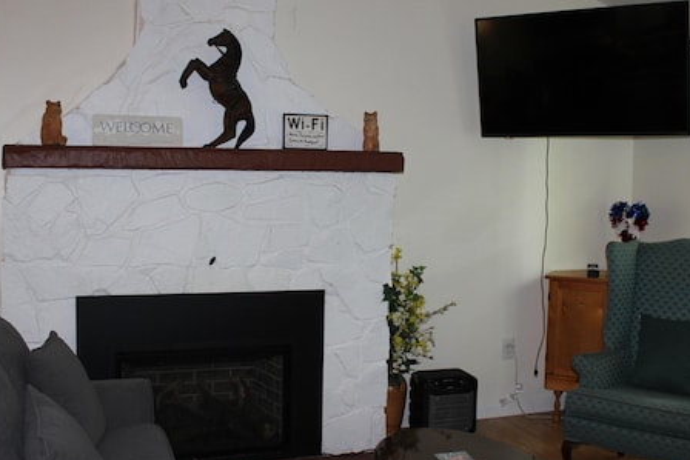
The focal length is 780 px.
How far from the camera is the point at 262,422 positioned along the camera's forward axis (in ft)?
12.7

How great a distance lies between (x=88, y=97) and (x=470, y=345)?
2.56 m

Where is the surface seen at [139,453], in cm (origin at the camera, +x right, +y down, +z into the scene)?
(-70, 76, 268)

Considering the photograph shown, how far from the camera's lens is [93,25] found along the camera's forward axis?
3873 mm

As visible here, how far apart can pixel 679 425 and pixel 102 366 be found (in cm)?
256

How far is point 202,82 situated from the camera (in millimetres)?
3775

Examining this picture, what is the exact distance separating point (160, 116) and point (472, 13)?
195cm

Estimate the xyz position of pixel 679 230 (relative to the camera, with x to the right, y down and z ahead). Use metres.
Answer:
(1.94, 0.00, 4.52)

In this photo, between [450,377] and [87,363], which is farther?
[450,377]

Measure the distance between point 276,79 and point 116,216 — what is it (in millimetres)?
1039

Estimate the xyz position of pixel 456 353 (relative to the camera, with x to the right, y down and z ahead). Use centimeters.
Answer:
(66, 73, 464)

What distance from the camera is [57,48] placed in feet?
12.6

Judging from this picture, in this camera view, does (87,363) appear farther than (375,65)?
No

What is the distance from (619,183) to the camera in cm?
491

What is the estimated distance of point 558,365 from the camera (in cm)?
456

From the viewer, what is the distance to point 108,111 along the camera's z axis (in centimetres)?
363

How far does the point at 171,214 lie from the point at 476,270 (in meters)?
1.91

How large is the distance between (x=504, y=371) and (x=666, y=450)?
1431 mm

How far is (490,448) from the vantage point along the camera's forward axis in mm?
2942

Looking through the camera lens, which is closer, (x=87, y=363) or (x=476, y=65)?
(x=87, y=363)

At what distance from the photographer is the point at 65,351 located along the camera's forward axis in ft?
9.13
